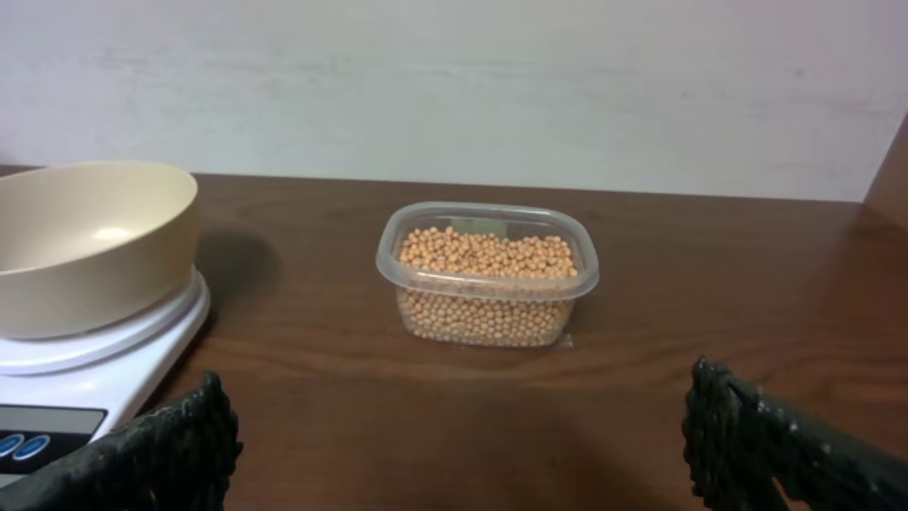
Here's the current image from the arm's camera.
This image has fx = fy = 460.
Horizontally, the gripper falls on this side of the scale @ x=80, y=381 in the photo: right
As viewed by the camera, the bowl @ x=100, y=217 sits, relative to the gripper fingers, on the left.
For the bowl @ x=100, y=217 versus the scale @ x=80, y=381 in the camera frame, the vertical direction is up.
